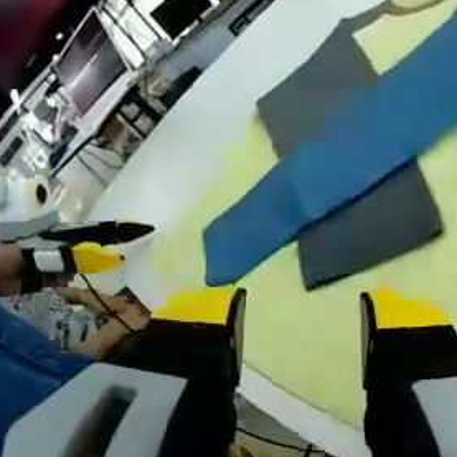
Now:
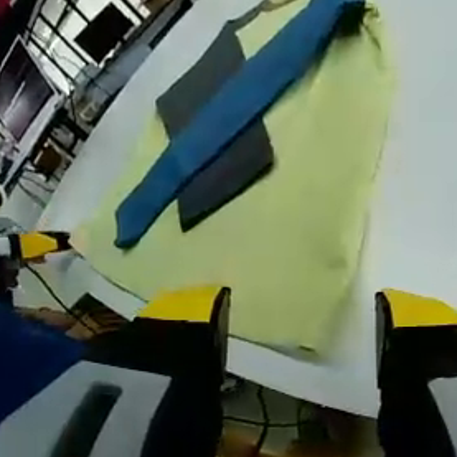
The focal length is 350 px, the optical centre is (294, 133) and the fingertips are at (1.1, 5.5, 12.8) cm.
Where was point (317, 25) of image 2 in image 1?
out of view
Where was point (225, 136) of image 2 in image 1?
[367, 176]
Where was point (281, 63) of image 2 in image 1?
[436, 93]
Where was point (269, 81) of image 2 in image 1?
[422, 114]
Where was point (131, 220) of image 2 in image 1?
[226, 252]
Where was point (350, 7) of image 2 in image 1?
out of view
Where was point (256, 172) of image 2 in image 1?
[420, 238]
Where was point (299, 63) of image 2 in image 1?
out of view
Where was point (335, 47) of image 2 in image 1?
out of view
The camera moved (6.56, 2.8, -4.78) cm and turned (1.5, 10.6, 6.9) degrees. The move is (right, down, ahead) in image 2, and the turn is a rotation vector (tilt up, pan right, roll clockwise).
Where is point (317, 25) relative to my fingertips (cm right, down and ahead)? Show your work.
Match in image 1: out of view, so can't triangulate
Depth by eye ≈ 29.5 cm
Right of the camera ≈ 2.1 cm
Down from the camera ≈ -9.4 cm
Offset = (right, down, depth) − fingertips = (2.1, -9.4, 29.5) − (1.1, 5.5, 12.8) = (1.0, -14.9, 16.7) cm
Would closing now pinch that exact spot? no
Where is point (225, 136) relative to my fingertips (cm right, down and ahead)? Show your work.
Match in image 1: (367, 176)
Lens distortion: small
Corrected for the turn = (367, 176) rotated by (-1.5, -10.6, -6.9) degrees = (307, 179)
Disparity in x = 307 − 225 = 82 px
Pixels from centre = 307 − 294 = 13 px
Depth = (focal length × move right − pixels from centre × move ahead) / disparity = (350 × 6.56 − 13 × (-4.78)) / 82 = (2296 − (-62.14)) / 82 = 2358.14 / 82 = 28.8 cm
Right of the camera = (x − centre x) × depth / focal length = (225 − 294) × 28.8 / 350 = -5.7 cm
Down from the camera = (y − centre y) × depth / focal length = (136 − 133) × 28.8 / 350 = 0.2 cm
Offset = (right, down, depth) − fingertips = (-5.7, 0.2, 28.8) − (1.1, 5.5, 12.8) = (-6.8, -5.3, 16.0) cm
Would closing now pinch that exact spot? no
